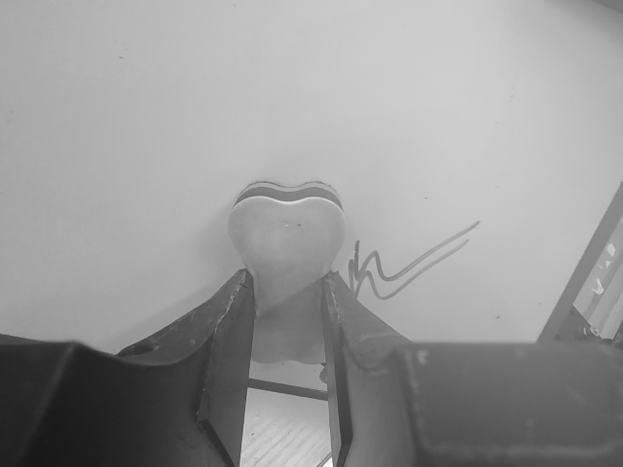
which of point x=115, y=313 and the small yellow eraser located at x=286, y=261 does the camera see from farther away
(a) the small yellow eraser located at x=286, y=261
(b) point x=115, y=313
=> b
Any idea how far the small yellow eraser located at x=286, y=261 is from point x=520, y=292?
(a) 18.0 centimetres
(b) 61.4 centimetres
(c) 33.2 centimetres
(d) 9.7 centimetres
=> d
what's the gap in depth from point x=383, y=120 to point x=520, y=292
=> 2.6 centimetres
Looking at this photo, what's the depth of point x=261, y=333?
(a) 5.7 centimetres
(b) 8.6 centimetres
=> b
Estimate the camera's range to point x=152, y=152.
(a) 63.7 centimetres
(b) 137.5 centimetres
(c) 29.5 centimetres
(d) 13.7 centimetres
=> d
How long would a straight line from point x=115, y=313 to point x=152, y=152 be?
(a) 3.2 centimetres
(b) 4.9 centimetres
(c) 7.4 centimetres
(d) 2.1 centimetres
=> c
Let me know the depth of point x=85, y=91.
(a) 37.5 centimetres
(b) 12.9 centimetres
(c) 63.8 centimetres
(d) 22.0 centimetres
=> b
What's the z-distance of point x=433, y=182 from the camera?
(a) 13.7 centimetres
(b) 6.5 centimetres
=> a
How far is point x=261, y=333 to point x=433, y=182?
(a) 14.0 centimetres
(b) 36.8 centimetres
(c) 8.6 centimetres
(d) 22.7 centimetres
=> c
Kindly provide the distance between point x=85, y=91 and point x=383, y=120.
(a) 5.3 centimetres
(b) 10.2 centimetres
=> b
